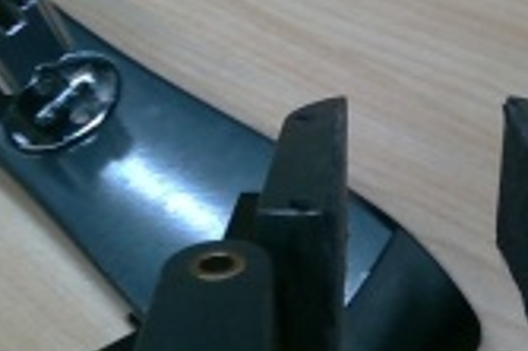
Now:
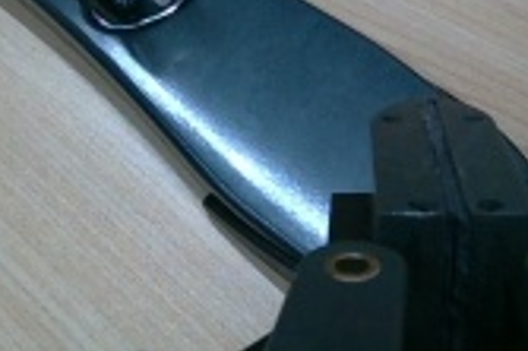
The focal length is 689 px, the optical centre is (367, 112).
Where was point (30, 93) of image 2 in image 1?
out of view
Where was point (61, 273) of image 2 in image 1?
out of view
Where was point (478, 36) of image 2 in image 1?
[394, 129]
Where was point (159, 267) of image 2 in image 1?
out of view
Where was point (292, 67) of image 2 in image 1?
[208, 179]
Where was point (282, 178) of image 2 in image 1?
hidden
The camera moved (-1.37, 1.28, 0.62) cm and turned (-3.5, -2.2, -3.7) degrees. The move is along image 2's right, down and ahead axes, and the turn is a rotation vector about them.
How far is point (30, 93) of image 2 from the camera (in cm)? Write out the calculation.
In image 1: out of view, so can't triangulate
Depth ≈ 16.2 cm
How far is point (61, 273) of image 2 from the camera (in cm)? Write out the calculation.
In image 1: out of view, so can't triangulate
Depth ≈ 14.0 cm
